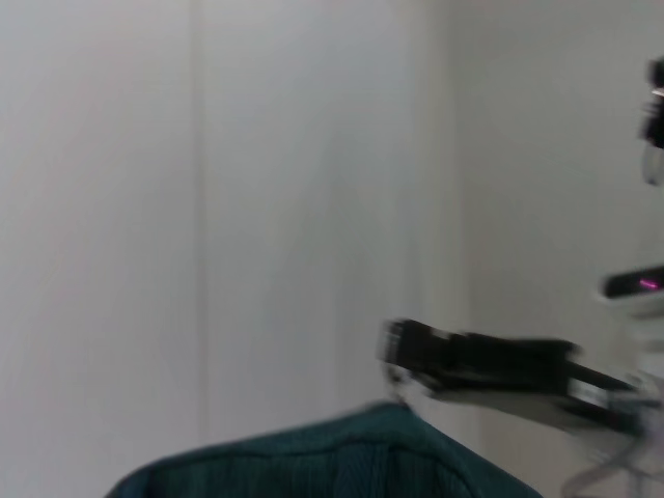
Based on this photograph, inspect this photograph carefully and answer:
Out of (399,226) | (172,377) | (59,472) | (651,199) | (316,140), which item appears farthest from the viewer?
(651,199)

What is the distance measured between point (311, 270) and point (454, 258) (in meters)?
0.773

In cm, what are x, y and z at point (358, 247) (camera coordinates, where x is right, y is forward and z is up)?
(5.5, 103.5, 0.8)

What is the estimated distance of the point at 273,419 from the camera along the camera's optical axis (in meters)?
0.748

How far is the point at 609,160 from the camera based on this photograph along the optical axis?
5.085 feet

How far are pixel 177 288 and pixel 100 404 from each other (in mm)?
142

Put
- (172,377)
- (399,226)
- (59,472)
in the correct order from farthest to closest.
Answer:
(399,226), (172,377), (59,472)

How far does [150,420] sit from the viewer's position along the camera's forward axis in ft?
1.874

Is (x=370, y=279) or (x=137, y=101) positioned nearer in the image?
(x=137, y=101)

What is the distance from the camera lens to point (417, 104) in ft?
4.738

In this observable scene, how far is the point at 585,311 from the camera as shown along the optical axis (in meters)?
1.524

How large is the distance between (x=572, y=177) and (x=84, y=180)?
4.350 ft

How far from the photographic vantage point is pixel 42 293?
0.487 meters

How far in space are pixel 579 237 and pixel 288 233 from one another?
979 millimetres

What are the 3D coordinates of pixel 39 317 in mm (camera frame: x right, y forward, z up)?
(-215, 482, -50)

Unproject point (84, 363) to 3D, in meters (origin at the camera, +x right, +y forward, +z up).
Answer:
(-0.194, 0.514, -0.090)

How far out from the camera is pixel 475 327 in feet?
5.303

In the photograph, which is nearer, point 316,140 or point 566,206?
point 316,140

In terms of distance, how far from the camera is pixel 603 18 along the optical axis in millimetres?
1600

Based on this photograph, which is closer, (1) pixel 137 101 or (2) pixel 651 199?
(1) pixel 137 101

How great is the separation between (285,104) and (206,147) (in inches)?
8.31

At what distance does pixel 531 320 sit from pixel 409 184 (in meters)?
0.520

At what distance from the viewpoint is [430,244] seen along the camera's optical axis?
1397mm
